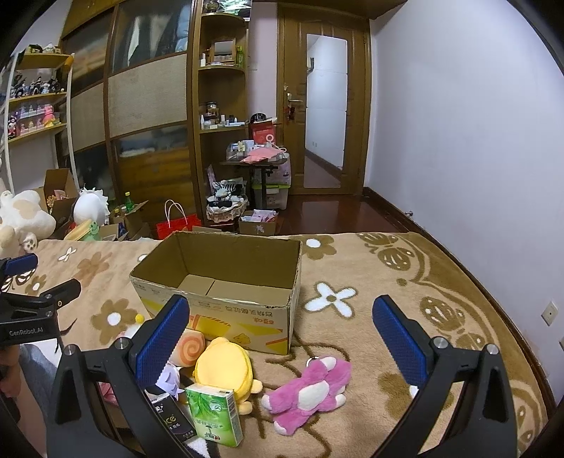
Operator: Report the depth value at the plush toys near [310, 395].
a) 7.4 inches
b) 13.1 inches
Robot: a) 7.4 inches
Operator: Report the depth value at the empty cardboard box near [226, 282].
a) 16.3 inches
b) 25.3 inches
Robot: a) 16.3 inches
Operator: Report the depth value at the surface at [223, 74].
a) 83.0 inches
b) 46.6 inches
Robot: b) 46.6 inches
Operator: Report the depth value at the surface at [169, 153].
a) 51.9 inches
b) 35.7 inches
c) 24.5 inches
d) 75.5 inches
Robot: a) 51.9 inches
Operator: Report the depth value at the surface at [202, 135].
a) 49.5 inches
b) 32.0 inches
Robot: a) 49.5 inches
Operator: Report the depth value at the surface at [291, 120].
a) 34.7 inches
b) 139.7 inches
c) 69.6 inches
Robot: c) 69.6 inches
